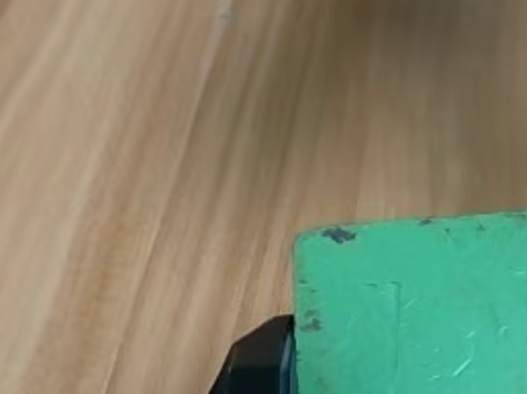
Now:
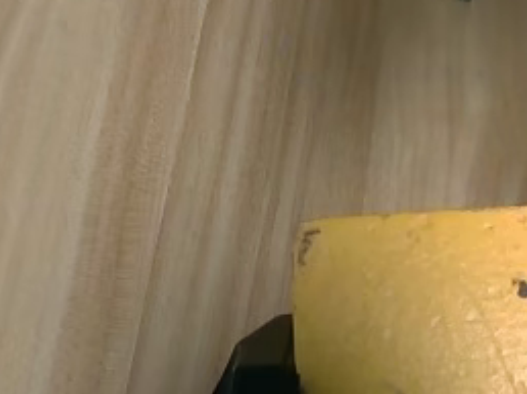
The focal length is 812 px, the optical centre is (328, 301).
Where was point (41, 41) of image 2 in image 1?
[44, 101]
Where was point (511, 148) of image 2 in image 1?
[490, 213]
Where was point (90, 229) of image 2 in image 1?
[74, 264]
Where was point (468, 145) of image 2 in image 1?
[450, 209]
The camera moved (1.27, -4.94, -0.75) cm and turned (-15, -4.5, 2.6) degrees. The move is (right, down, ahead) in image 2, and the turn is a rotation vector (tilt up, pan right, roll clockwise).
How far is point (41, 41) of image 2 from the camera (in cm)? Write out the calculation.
In image 1: (44, 101)
Lens distortion: small
Without the rotation = (44, 101) rotated by (15, 4.5, -2.6) degrees = (74, -124)
Disparity in y = -124 - 41 = -165 px
Pixels from centre = -124 - 301 = -425 px
Depth = (focal length · move down - pixels from centre · move ahead) / disparity = (812 · (-4.94) - (-425) · (-0.75)) / (-165) = (-4011.28 - 318.75) / (-165) = -4330.03 / (-165) = 26.2 cm
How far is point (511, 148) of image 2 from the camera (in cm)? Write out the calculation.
In image 1: (490, 213)
Lens distortion: small
Without the rotation = (490, 213) rotated by (15, 4.5, -2.6) degrees = (562, -28)
Disparity in y = -28 - 148 = -176 px
Pixels from centre = -28 - 301 = -329 px
Depth = (focal length · move down - pixels from centre · move ahead) / disparity = (812 · (-4.94) - (-329) · (-0.75)) / (-176) = (-4011.28 - 246.75) / (-176) = -4258.03 / (-176) = 24.2 cm
